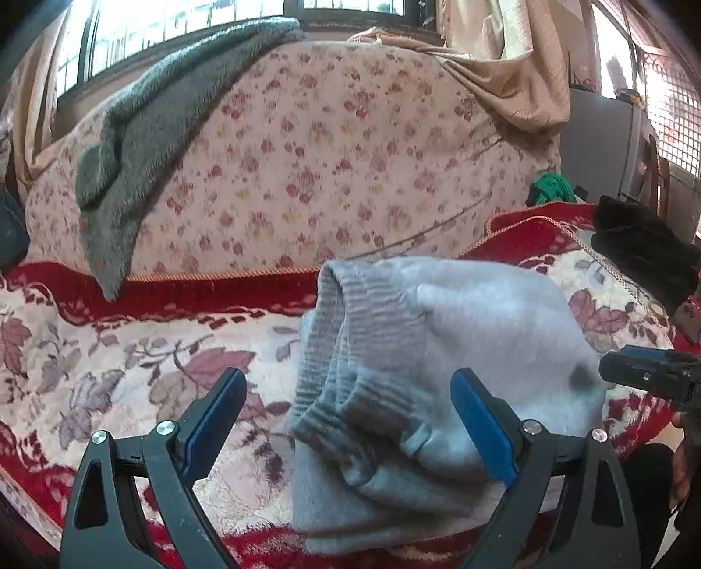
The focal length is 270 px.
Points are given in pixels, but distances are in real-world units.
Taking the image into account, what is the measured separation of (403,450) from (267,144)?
0.53 metres

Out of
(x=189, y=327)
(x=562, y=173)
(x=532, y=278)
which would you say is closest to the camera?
(x=532, y=278)

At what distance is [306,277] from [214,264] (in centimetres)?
17.6

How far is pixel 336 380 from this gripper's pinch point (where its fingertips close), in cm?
2.0

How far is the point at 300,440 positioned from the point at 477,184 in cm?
60.4

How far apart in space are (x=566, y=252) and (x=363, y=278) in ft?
1.47

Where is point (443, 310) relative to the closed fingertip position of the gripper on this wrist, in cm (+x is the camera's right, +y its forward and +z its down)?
(5.5, 1.8, -2.5)

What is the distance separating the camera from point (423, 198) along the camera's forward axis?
0.51 metres

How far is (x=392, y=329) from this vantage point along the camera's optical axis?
0.16 m

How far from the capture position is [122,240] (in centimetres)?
39.2

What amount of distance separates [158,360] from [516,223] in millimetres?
690

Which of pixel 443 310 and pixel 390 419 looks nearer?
pixel 390 419

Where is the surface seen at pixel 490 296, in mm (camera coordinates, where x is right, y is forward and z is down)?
(97, 165, 1)

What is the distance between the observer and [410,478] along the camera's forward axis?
11.0 cm

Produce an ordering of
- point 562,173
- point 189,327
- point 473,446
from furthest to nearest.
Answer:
1. point 562,173
2. point 189,327
3. point 473,446

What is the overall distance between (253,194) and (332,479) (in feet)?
1.56

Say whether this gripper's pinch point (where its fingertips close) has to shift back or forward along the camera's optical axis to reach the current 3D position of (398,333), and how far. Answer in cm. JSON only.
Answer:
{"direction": "forward", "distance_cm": 2.6}

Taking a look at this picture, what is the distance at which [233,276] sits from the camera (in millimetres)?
464

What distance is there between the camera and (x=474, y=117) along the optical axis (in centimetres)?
49.0

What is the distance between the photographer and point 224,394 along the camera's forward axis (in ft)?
0.29

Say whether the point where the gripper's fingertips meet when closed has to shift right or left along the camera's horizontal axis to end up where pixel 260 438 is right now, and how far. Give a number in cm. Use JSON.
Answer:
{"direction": "left", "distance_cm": 8.1}

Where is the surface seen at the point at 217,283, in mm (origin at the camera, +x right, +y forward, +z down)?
(-239, 455, -19)

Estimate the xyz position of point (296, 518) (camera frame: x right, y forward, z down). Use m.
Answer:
(-0.030, 0.116, 0.133)

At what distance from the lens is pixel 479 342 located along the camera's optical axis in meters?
0.14

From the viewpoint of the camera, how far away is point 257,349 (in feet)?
1.06

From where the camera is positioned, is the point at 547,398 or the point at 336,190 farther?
the point at 336,190
